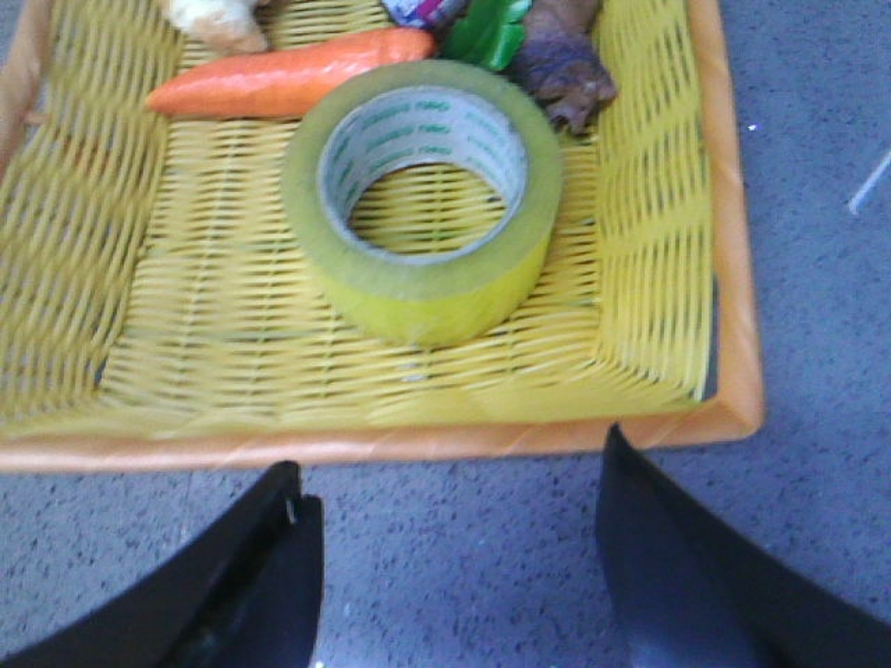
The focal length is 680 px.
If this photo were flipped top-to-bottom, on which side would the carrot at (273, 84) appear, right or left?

left

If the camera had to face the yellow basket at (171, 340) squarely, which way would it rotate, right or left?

left

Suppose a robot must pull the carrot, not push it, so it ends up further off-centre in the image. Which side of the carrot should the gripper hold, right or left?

left

